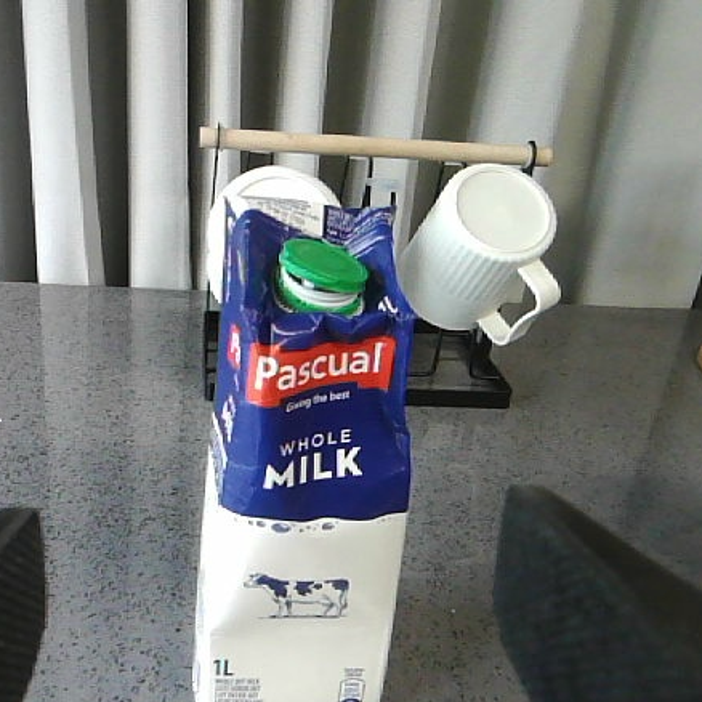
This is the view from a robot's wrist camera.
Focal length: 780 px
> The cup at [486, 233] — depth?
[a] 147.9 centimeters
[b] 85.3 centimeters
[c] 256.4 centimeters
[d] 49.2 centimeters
[d]
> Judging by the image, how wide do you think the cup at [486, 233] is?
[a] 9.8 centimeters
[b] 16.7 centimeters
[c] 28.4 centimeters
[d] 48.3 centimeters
[a]
